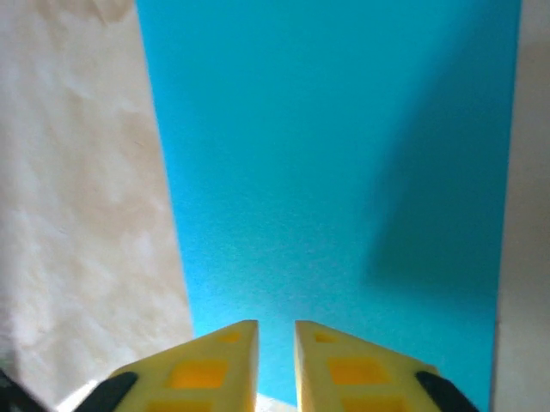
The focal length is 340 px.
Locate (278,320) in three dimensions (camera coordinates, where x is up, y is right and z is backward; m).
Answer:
(-0.036, 0.001, -0.108)

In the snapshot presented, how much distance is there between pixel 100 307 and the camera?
175 millimetres

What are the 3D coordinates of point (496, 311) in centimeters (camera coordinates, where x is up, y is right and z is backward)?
(-2.2, 4.8, -7.3)

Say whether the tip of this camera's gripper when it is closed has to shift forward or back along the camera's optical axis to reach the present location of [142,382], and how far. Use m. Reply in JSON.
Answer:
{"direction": "back", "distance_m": 0.032}

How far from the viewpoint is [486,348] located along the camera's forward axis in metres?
0.076

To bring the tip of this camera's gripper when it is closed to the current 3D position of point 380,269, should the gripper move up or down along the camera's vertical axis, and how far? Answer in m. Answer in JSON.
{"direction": "up", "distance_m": 0.020}

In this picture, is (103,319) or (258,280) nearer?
(258,280)

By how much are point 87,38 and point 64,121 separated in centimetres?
4.1

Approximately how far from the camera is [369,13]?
7.1cm

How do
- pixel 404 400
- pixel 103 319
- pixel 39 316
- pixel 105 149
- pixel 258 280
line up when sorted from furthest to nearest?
pixel 39 316, pixel 103 319, pixel 105 149, pixel 258 280, pixel 404 400

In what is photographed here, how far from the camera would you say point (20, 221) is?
0.671ft

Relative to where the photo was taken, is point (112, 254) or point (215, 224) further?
point (112, 254)

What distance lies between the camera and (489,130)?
0.065 m

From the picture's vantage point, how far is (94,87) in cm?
12.9

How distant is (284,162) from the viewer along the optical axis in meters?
0.092

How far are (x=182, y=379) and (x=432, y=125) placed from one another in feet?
0.246

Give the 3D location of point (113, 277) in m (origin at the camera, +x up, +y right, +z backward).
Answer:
(-0.032, -0.076, -0.159)

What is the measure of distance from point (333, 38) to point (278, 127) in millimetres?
25

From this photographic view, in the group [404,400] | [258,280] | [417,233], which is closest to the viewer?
[404,400]

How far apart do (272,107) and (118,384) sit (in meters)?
0.071

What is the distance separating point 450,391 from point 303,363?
0.028 m

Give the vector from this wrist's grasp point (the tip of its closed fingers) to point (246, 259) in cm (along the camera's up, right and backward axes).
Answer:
(1.9, -1.0, -1.6)

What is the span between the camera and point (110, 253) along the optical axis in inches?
6.11

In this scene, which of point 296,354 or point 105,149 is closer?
point 296,354

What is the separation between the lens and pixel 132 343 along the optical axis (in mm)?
167

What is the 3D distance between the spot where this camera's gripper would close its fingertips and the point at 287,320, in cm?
1.3

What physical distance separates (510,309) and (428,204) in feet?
0.091
